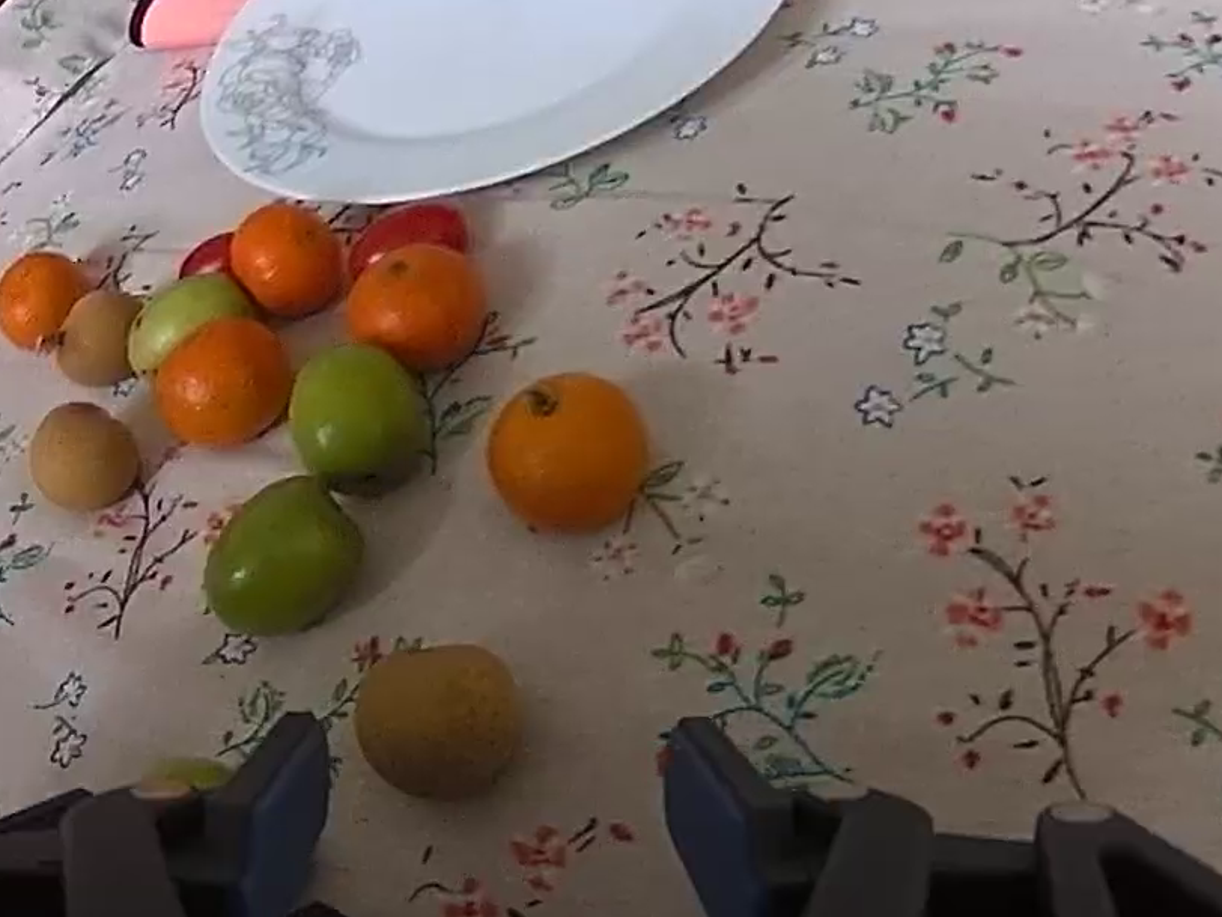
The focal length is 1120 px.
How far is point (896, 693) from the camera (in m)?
0.18
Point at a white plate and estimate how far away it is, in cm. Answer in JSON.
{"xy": [522, 3], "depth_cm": 34.5}
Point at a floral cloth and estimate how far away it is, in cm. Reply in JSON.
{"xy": [1049, 316], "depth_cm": 21.4}
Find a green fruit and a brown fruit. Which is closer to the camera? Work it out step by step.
Green fruit: pixel (280, 568), depth ≈ 22.0 cm
Brown fruit: pixel (80, 452), depth ≈ 26.7 cm
Compare the depths: 22.0 < 26.7
Answer: green fruit
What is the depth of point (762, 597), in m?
0.20
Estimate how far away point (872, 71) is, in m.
0.28
